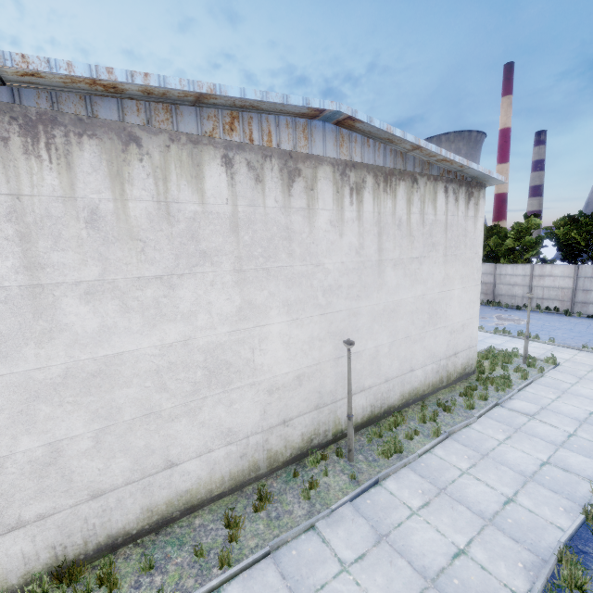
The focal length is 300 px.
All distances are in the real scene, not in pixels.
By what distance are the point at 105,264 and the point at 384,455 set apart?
8025 millimetres

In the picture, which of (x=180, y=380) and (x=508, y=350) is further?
(x=508, y=350)

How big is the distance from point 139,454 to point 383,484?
5.57 m

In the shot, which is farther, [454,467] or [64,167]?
[454,467]

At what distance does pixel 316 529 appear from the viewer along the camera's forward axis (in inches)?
240

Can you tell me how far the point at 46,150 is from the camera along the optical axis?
15.3 feet

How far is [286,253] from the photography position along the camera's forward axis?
7211 mm

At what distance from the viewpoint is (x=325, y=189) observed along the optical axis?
7.64m

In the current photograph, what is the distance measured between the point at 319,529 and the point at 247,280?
5381 millimetres

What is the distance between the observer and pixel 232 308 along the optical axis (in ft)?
21.6

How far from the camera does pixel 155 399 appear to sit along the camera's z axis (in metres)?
5.92

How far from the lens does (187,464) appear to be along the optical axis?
642 centimetres

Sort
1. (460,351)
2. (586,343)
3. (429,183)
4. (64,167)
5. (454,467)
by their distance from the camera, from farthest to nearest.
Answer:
(586,343)
(460,351)
(429,183)
(454,467)
(64,167)

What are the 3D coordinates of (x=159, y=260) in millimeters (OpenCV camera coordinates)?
(-2627, -686, 5699)

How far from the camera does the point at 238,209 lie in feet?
21.1

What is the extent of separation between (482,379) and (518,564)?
760 centimetres

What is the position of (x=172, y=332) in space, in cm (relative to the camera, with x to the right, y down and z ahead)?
(-249, 72, 596)

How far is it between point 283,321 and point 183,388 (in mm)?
2666

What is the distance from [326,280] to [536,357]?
1290cm

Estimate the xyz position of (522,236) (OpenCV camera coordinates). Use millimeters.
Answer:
(20022, -5304, 26312)

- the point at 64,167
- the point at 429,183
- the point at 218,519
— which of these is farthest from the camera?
the point at 429,183

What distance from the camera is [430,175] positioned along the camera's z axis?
9.89m

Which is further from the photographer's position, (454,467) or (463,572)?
(454,467)
